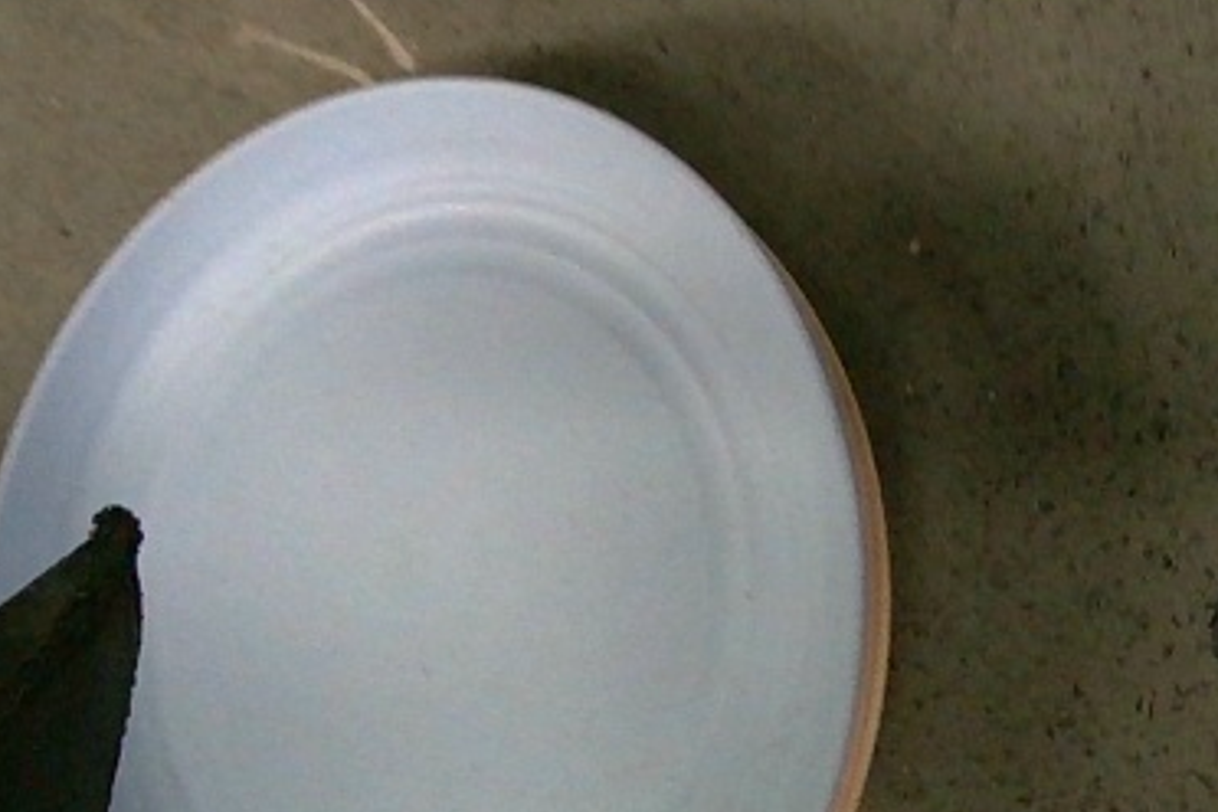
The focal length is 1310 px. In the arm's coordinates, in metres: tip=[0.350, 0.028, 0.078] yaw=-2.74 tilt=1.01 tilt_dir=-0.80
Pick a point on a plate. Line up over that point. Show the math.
Plate: at (473, 427)
Going straight down, the gripper lands at: (1043, 717)
Offset right in the picture ≈ -0.112 m
Offset up in the picture ≈ 0.063 m
Picture right, in the arm's axes = (cos(yaw), sin(yaw)) = (cos(-2.74), sin(-2.74)) = (-0.920, -0.391)
Picture up, in the arm's axes = (-sin(yaw), cos(yaw)) = (0.391, -0.920)
Move = offset right · picture right + offset up · picture up = -0.112 · (-0.920, -0.391) + 0.063 · (0.391, -0.920) = (0.128, -0.014) m
Target = tip + move = (0.350, 0.028) + (0.128, -0.014) = (0.478, 0.014) m
Distance to move = √(0.128² + (-0.014)²) = 0.129 m
Lined up before the move (within 0.02 m)? 0.129 ≥ 0.02, so no
